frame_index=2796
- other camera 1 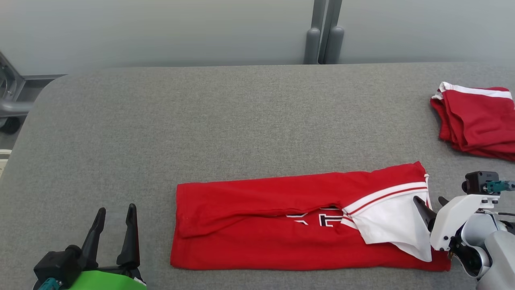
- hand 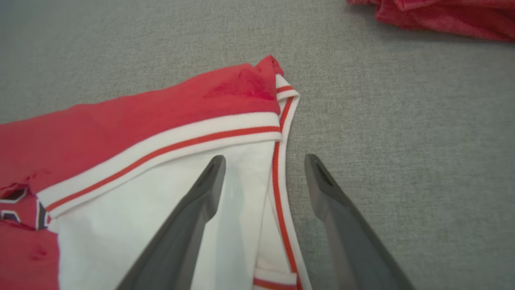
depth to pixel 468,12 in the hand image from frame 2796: 11.1 centimetres
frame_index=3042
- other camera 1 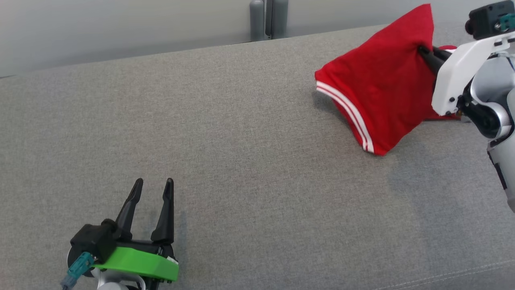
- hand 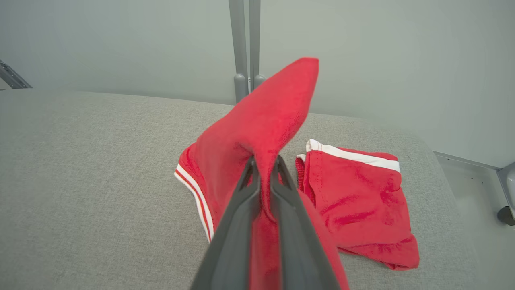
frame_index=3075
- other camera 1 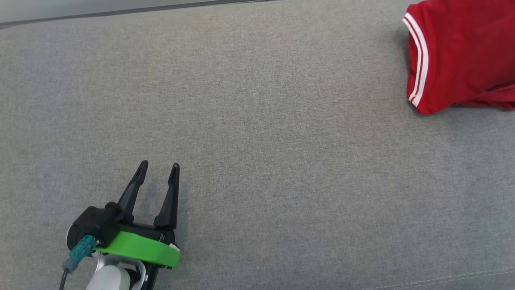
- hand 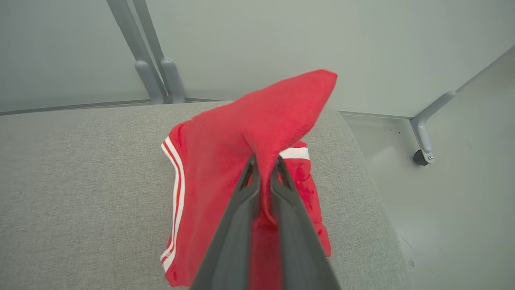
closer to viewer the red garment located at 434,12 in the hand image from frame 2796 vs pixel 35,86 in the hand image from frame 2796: The red garment located at 434,12 in the hand image from frame 2796
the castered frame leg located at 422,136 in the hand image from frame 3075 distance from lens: 73.0 centimetres
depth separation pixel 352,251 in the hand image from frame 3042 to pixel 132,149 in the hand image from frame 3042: 10.8 centimetres
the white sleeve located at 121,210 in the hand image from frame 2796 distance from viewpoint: 11.9 centimetres
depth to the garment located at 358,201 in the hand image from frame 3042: 26.7 centimetres
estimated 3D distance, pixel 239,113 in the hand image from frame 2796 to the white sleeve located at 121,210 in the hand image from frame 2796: 9.3 centimetres
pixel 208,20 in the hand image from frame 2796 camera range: 17.4 centimetres
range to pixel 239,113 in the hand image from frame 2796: 11.5 centimetres
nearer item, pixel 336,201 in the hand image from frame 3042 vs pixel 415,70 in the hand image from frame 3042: Pixel 336,201 in the hand image from frame 3042
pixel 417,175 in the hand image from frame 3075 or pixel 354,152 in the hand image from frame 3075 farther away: Pixel 417,175 in the hand image from frame 3075
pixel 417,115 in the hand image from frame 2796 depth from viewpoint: 11.8 centimetres
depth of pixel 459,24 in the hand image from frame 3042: 43.7 centimetres
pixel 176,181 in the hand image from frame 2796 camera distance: 11.8 centimetres
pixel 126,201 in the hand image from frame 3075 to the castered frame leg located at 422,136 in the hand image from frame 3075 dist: 92.7 centimetres
